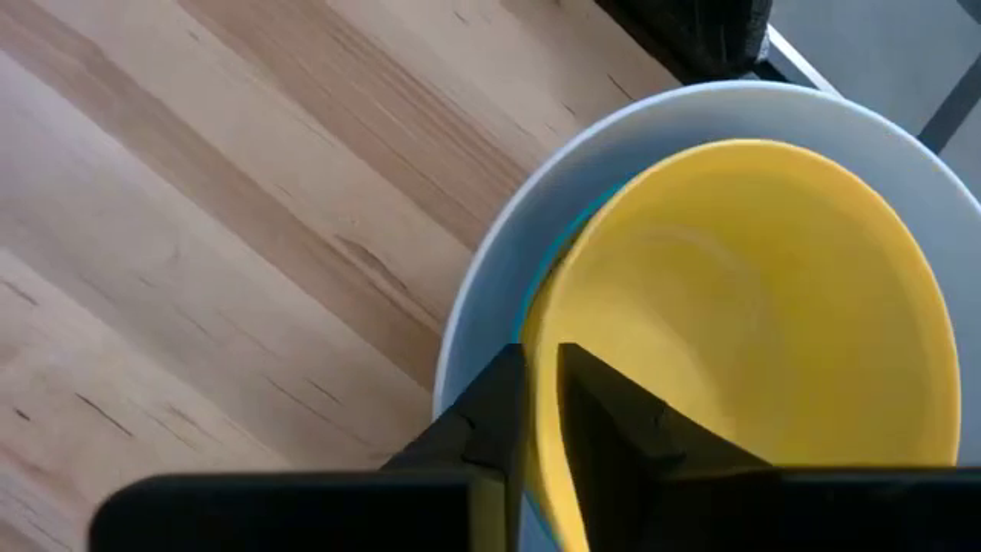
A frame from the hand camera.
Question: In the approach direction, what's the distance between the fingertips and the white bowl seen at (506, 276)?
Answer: 2.1 cm along the approach axis.

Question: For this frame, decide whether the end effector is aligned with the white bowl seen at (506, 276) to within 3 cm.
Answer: Yes

